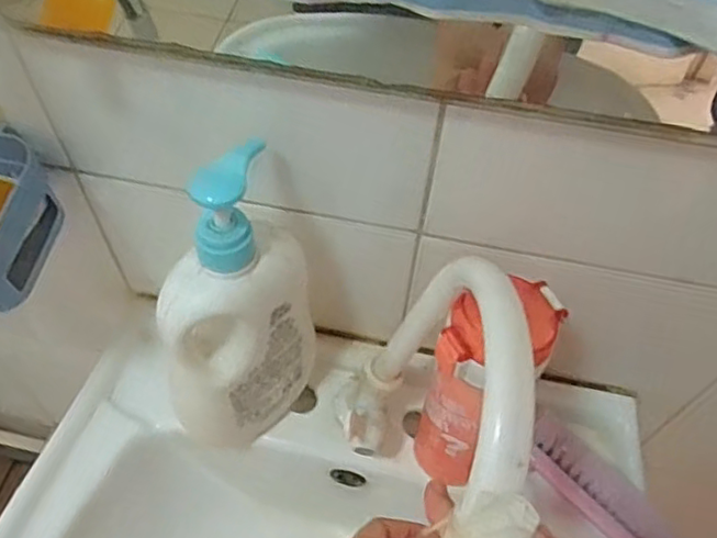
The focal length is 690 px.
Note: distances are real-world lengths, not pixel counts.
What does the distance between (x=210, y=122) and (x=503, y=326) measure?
0.834 ft

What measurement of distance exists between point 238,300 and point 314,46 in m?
0.48

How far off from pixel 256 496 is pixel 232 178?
13.16 inches

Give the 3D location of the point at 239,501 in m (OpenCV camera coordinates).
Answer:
(-0.103, 0.202, 0.594)

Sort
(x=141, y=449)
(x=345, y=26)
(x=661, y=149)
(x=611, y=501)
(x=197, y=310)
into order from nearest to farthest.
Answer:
(x=661, y=149), (x=197, y=310), (x=611, y=501), (x=141, y=449), (x=345, y=26)

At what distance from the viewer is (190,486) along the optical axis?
581 millimetres

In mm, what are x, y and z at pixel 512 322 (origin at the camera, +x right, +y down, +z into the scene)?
(68, 23, 304)

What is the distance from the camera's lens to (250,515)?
593 mm

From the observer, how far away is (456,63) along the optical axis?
58.7 cm

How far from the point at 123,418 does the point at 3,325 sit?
1.833 feet

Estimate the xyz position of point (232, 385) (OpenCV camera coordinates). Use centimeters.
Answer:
(-8.7, 8.1, 47.1)

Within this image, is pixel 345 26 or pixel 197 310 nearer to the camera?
pixel 197 310

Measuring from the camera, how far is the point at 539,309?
0.41m

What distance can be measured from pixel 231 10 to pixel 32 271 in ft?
2.25

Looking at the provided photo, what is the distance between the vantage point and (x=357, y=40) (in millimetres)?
808

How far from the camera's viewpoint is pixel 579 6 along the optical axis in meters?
0.28

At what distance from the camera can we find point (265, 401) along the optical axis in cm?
52.3

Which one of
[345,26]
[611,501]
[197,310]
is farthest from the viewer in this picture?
[345,26]

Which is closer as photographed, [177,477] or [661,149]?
[661,149]

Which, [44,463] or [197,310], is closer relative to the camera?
[197,310]

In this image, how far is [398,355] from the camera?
47.3cm

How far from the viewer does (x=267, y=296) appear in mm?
436

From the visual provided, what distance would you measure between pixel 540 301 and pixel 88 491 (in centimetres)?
37.9
